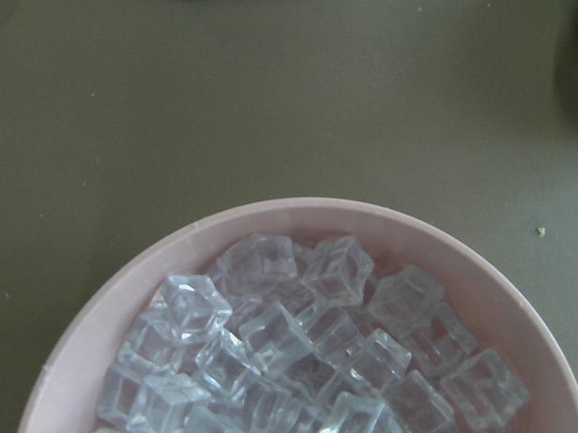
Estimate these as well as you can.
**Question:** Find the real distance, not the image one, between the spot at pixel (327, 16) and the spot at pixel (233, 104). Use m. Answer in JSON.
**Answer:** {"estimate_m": 0.083}

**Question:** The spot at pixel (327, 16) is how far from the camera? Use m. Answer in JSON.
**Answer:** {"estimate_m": 0.273}

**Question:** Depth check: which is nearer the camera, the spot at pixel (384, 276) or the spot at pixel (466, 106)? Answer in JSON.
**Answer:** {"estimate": "spot at pixel (384, 276)"}

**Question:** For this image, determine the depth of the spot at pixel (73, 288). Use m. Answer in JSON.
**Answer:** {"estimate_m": 0.244}

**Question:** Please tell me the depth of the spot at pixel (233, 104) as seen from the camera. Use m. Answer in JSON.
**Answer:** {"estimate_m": 0.263}

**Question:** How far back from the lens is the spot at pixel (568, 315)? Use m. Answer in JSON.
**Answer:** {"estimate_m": 0.259}

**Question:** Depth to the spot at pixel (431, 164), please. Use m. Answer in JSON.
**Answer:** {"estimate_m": 0.266}

